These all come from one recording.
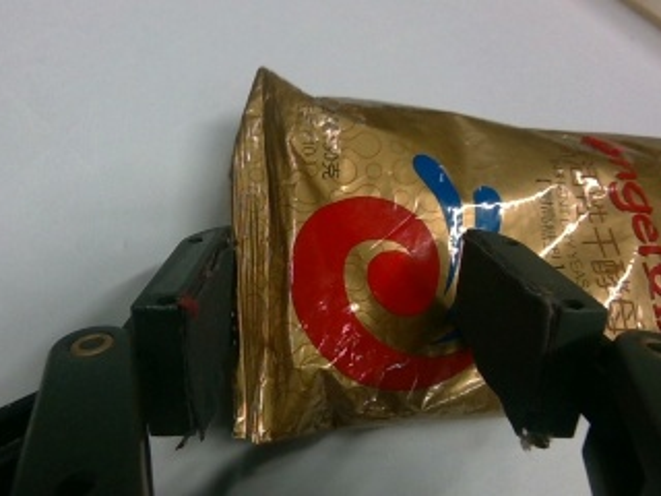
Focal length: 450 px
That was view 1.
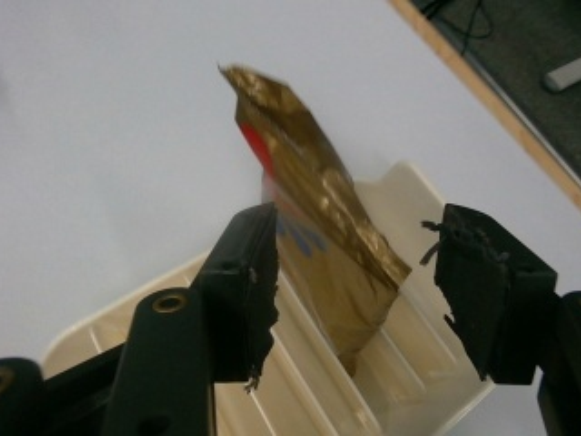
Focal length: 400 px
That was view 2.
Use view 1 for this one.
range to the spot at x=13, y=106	12.1 centimeters
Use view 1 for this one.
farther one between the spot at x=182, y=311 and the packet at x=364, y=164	the packet at x=364, y=164
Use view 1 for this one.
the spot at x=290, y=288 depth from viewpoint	9.3 centimeters
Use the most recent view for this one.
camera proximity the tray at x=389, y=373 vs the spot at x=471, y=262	the spot at x=471, y=262
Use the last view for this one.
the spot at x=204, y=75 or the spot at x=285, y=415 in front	the spot at x=285, y=415
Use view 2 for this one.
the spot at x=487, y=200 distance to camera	32.2 centimeters
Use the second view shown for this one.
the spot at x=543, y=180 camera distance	33.2 centimeters
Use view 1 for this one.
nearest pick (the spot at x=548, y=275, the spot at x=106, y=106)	the spot at x=548, y=275
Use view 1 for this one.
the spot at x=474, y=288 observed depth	8.6 centimeters
